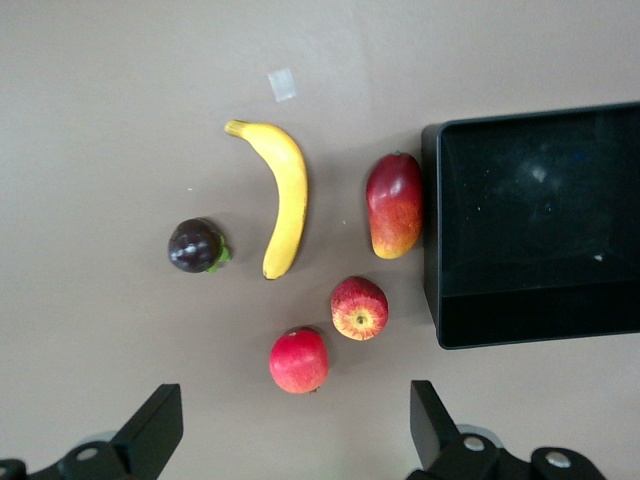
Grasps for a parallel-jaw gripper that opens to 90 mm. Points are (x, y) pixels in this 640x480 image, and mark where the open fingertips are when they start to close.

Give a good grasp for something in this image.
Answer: [[270, 198], [318, 188]]

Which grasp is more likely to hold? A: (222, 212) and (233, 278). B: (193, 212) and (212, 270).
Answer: B

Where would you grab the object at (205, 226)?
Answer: [[170, 220], [228, 267]]

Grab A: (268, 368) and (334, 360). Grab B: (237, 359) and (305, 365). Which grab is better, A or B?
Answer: A

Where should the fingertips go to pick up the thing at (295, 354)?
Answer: [[265, 356], [334, 362]]

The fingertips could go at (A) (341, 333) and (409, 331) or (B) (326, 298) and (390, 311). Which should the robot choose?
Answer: B

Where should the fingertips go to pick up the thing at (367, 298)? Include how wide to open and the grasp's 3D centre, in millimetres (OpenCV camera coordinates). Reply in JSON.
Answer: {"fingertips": [[324, 311], [394, 299]], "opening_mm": 87, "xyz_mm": [44, 75, 478]}

